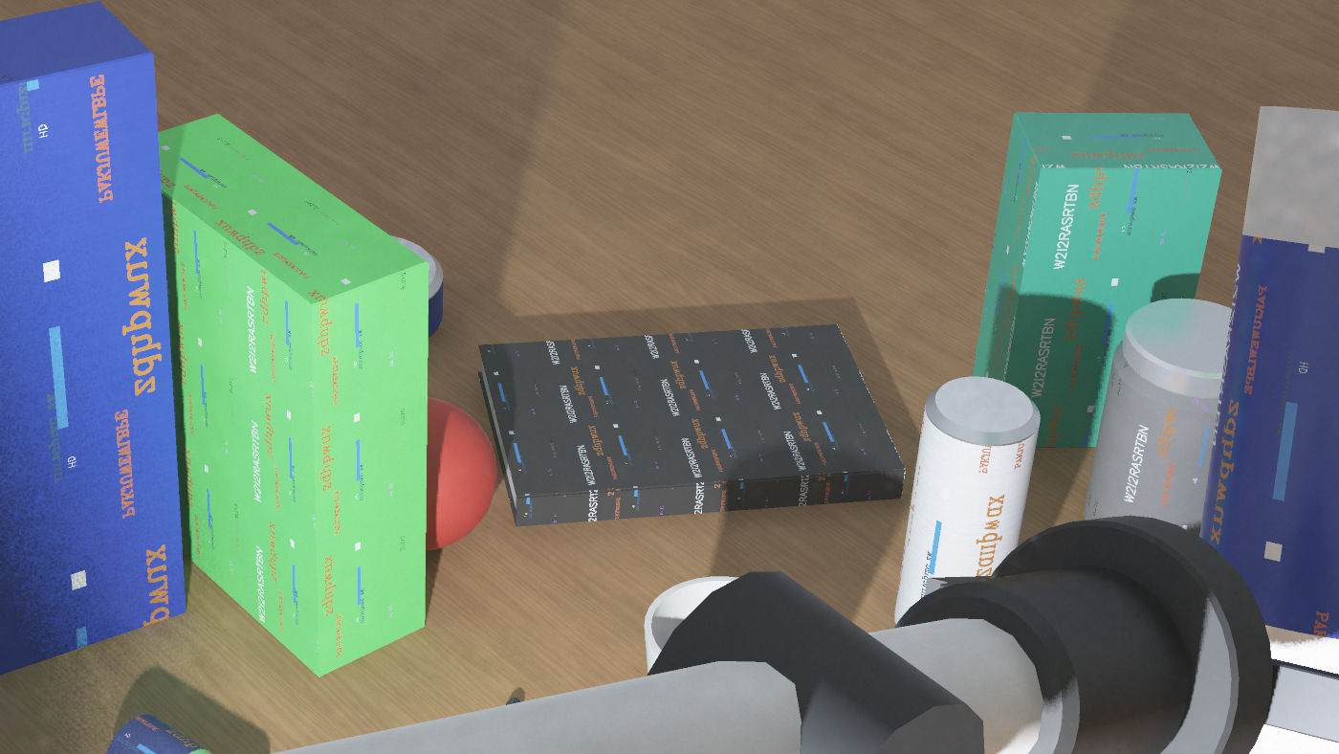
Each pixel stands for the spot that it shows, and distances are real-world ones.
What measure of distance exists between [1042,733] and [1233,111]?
3.872 ft

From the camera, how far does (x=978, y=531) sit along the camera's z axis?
1152 millimetres

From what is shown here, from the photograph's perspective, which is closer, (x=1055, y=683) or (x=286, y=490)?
(x=1055, y=683)

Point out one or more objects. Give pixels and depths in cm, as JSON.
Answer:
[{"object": "box", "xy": [295, 396], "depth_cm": 108.4}]

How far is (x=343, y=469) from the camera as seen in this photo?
1105 millimetres

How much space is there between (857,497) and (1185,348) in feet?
0.626

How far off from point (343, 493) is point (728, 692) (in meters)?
0.620

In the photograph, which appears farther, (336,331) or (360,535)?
(360,535)

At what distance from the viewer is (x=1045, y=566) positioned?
661 millimetres

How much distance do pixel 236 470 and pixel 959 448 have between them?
33.3cm

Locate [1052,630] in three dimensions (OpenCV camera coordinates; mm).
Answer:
(91, 60, 589)

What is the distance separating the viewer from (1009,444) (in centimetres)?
112.7

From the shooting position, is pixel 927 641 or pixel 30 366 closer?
pixel 927 641

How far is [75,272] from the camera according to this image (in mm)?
1058

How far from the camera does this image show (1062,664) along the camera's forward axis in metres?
0.587

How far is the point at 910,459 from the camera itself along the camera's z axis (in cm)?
133.5

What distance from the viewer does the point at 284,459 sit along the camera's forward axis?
111.1 cm

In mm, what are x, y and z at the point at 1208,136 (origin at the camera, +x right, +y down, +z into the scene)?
(361, -161, 1667)
